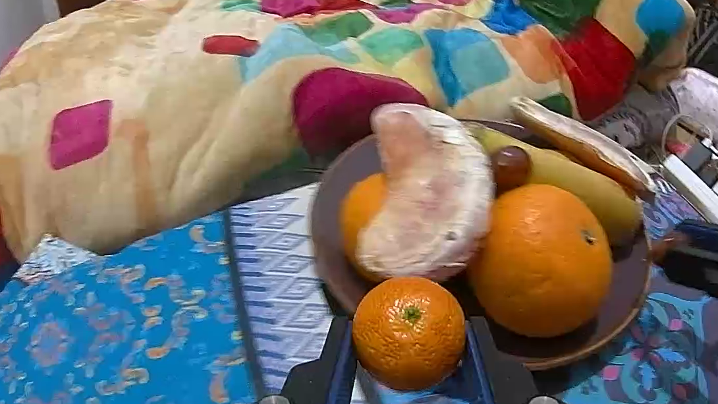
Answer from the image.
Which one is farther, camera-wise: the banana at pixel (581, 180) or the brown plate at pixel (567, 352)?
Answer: The banana.
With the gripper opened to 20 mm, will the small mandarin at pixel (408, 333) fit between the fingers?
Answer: No.
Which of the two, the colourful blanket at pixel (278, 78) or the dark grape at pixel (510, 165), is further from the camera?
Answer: The colourful blanket.
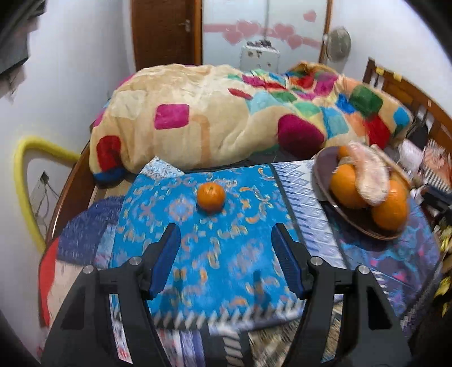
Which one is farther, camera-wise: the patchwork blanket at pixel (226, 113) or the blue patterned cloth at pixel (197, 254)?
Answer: The patchwork blanket.
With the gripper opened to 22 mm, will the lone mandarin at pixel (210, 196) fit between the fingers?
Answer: No.
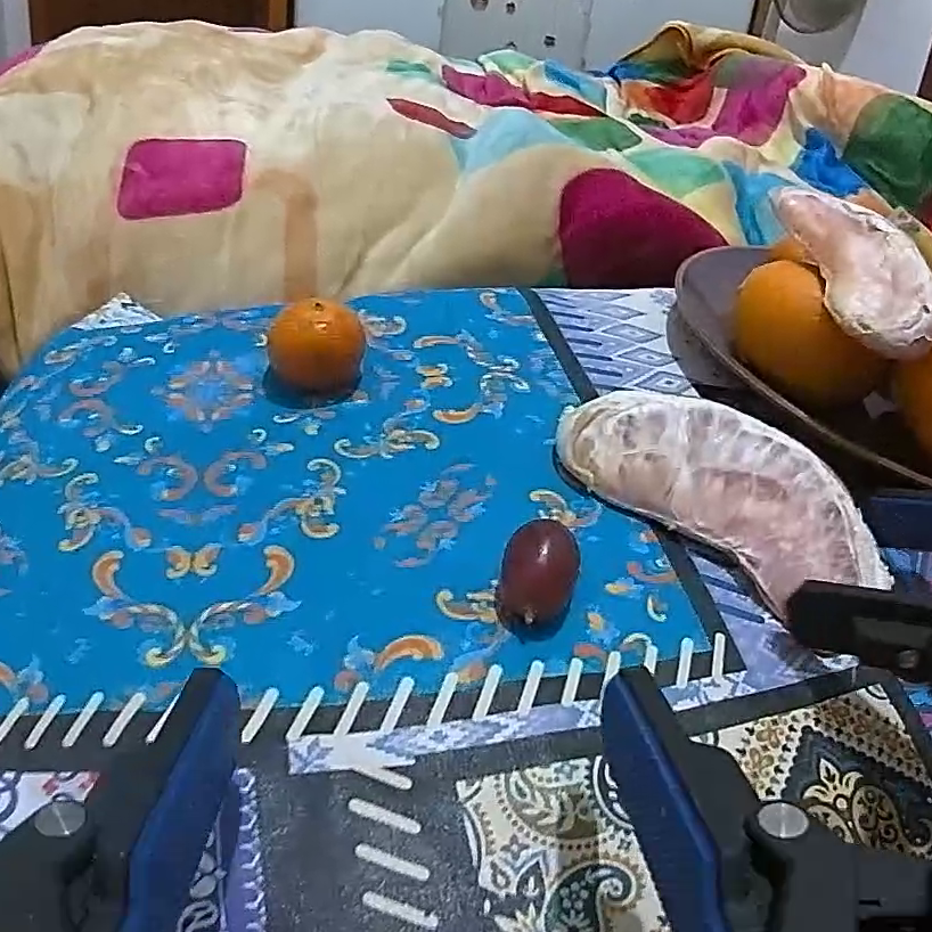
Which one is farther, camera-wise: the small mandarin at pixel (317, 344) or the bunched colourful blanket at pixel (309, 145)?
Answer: The bunched colourful blanket.
